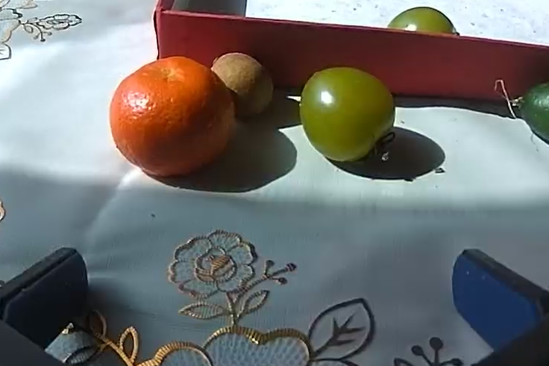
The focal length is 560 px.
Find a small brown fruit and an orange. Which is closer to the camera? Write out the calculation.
Small brown fruit: at (241, 74), depth ≈ 21.3 cm
Orange: at (171, 110), depth ≈ 17.6 cm
Comparison: 17.6 < 21.3
Answer: orange
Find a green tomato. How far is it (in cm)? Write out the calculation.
Position in the image: (349, 110)
Opposite edges: (309, 79), (377, 141)
Apparent size = √((377 − 309)² + (141 − 79)²) = 92 px
Actual size ≈ 3.3 cm
Depth = focal length × actual size / apparent size = 560 × 3.3 / 92 = 20.1 cm
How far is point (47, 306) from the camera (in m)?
0.11
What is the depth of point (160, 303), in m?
0.14
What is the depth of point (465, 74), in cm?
23.0
